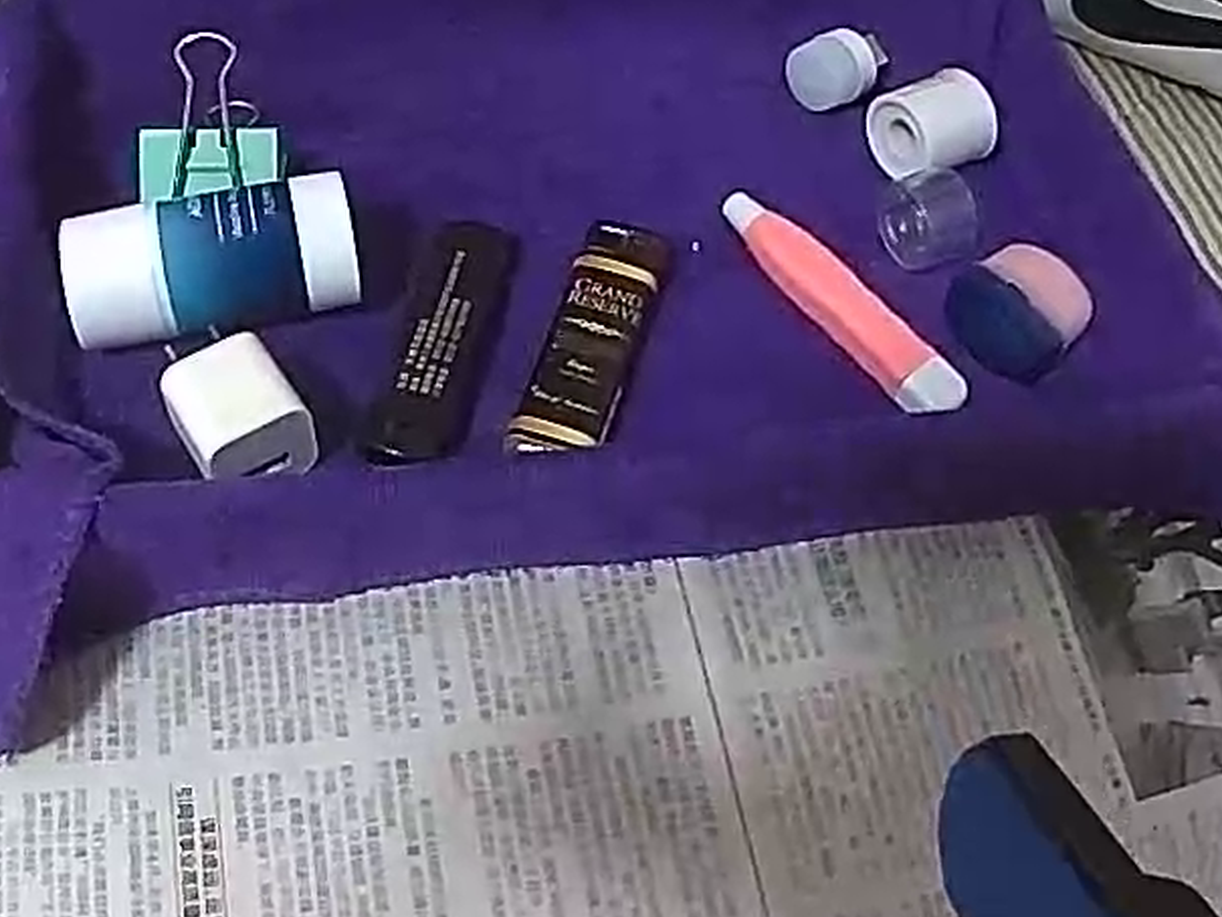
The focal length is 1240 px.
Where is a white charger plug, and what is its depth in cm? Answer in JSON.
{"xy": [239, 409], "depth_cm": 28.5}
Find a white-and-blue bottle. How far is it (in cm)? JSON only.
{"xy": [207, 255], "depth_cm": 30.5}
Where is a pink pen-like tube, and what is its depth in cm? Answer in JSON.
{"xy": [841, 299], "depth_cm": 32.1}
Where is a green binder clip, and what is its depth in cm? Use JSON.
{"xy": [213, 142], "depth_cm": 34.7}
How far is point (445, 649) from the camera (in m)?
0.28
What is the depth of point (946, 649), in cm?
27.8
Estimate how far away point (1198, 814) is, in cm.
24.7
